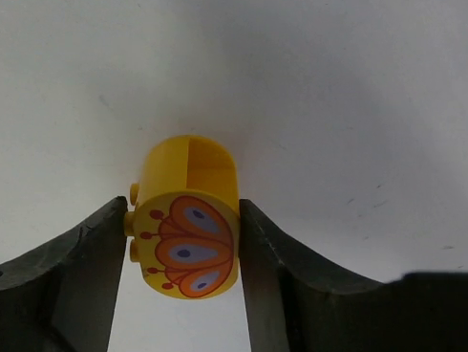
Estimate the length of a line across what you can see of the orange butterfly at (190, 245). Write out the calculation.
True size ≈ 2.9 cm
Edges: (158, 260), (230, 229)
Size in the image = √((230 − 158)² + (260 − 229)²) = 78 px
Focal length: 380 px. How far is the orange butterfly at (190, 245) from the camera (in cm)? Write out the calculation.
Depth = focal length × true size / size in the image = 380 × 2.9 / 78 = 14.1 cm
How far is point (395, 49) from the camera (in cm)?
12.2
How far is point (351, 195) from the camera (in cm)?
16.3
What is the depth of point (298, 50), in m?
0.12
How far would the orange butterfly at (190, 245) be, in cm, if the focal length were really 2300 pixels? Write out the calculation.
Depth = focal length × true size / size in the image = 2300 × 2.9 / 78 = 85.5 cm
